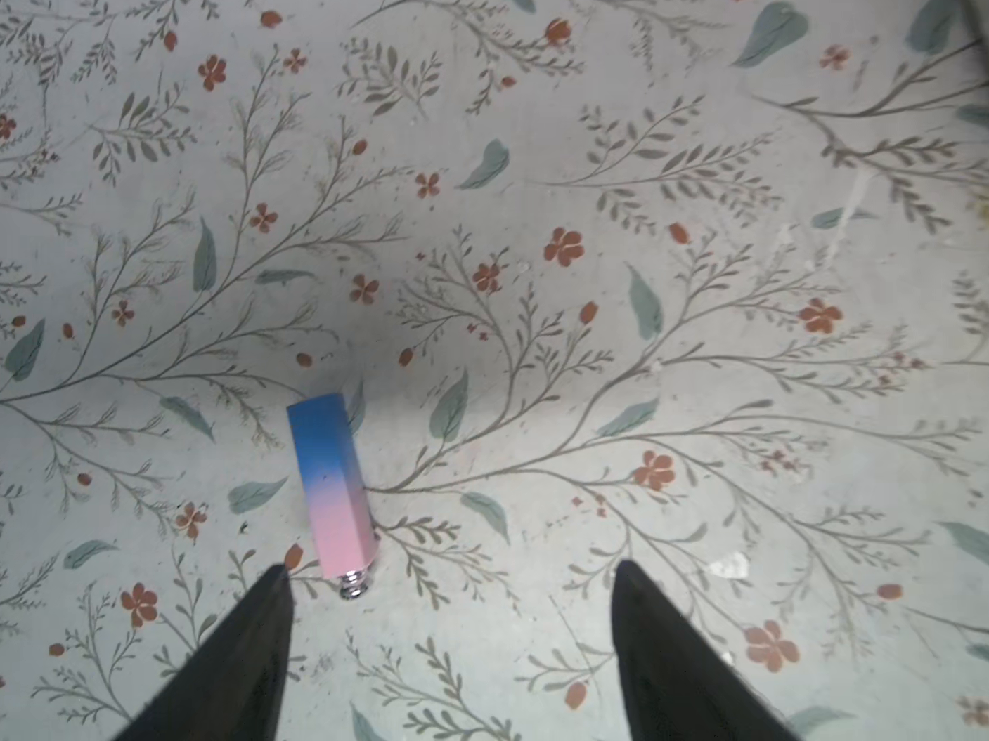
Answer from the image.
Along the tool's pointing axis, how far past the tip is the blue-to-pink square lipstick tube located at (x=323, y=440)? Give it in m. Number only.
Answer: 0.092
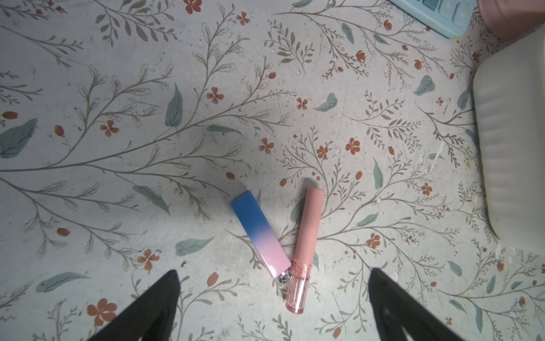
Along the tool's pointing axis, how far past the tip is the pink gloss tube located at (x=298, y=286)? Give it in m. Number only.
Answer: 0.045
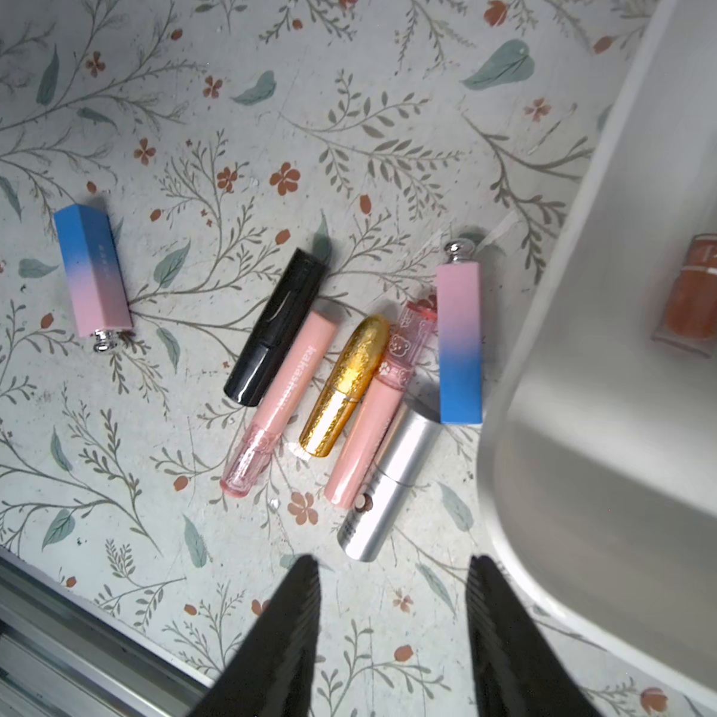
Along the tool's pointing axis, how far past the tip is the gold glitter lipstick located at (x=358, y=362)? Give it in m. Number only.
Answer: 0.120
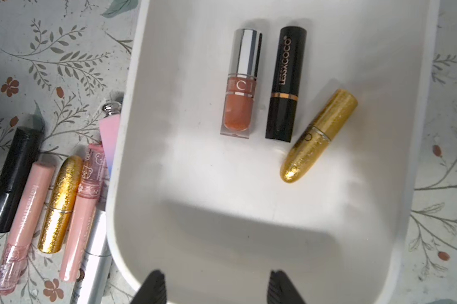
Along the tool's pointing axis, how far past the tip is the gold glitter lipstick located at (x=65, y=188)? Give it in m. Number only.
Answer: 0.121
